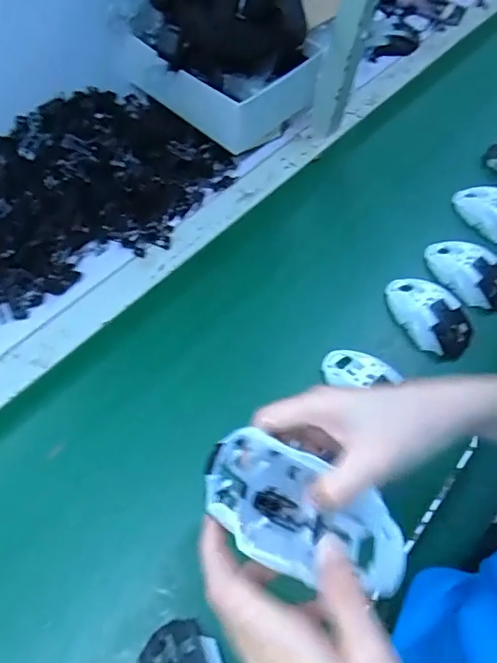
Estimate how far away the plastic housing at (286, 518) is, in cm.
27.6
